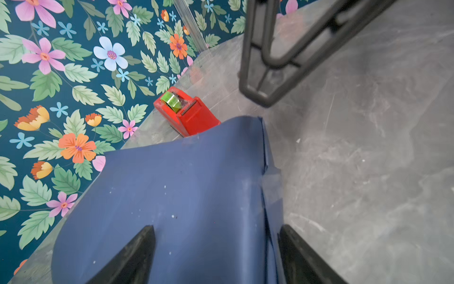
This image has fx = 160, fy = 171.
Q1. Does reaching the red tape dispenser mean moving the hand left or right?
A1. For the red tape dispenser, it's left.

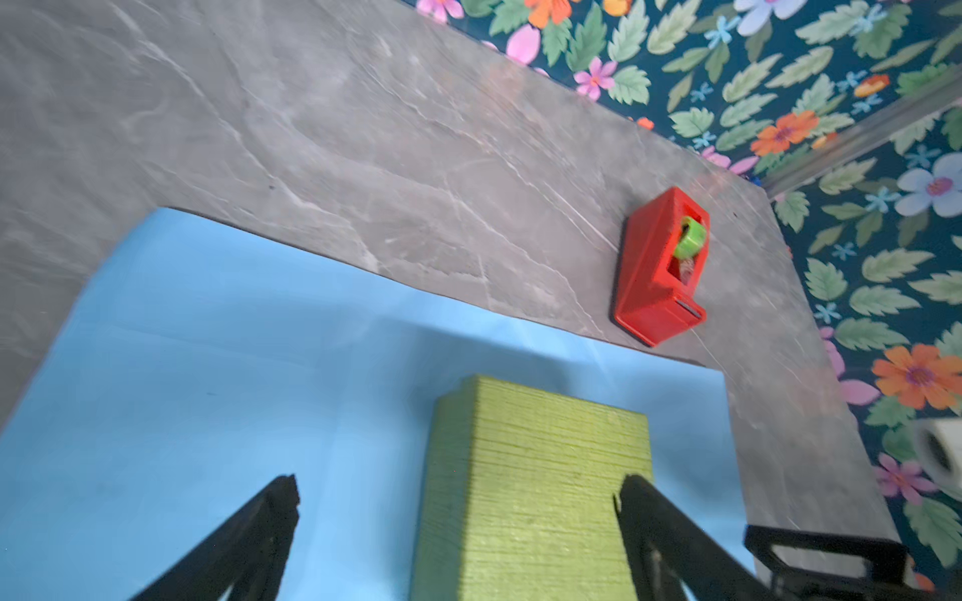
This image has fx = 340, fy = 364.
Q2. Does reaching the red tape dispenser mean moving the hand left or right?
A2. For the red tape dispenser, it's right.

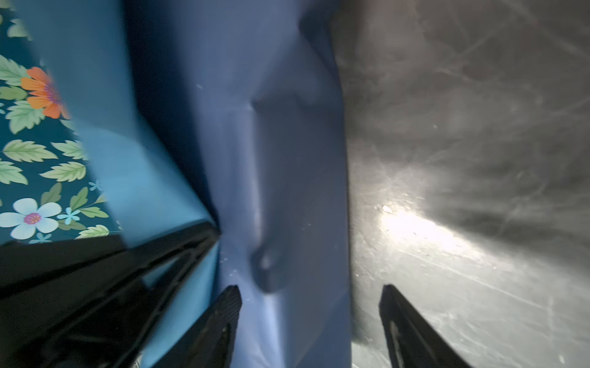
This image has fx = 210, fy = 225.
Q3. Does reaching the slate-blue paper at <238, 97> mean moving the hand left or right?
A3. For the slate-blue paper at <238, 97>, it's left.

